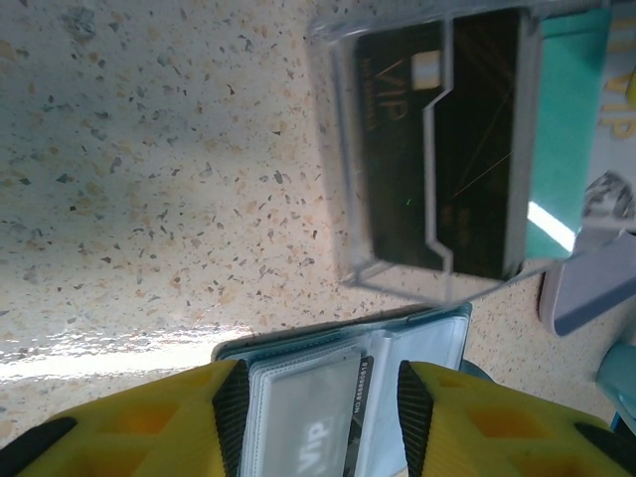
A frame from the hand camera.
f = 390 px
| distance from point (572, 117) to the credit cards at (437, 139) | 5 cm. |
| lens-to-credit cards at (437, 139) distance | 14 cm. |
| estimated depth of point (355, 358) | 18 cm. |
